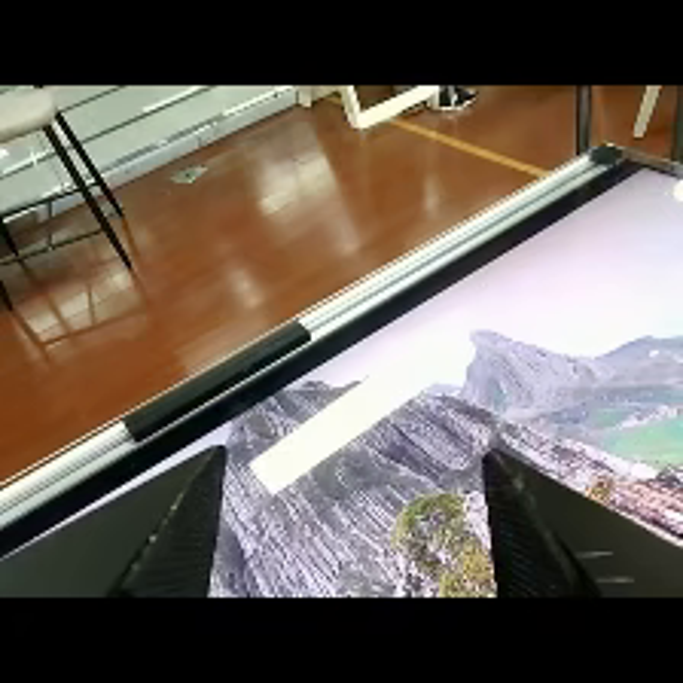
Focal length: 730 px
Looking at this photo, what's the depth of the spot at <117, 245>?
1. 1.83 metres 2. 3.81 metres 3. 1.27 metres 4. 2.64 metres
4
Estimate the distance from the camera to the spot at <47, 108>.
1. 2.24 metres 2. 1.51 metres
1
Tell which is farther away: the spot at <446, 400> or the spot at <22, 391>.
1. the spot at <446, 400> 2. the spot at <22, 391>
2
Tell me the distance from the camera to the spot at <364, 169>.
1. 1.05 metres 2. 5.00 metres 3. 2.97 metres 4. 1.76 metres
3
Less than 0.47 metres from the camera: is that where the spot at <431, 376> is?
1. No 2. Yes
1
Less than 0.56 metres from the camera: is that where the spot at <160, 419> is?
1. Yes 2. No
2
Let me check the distance from the spot at <160, 419> to the spot at <22, 391>.
1. 2.92 metres 2. 1.58 metres
2
How distant is the spot at <117, 245> from the spot at <431, 376>?
1. 1.98 metres 2. 3.64 metres
1
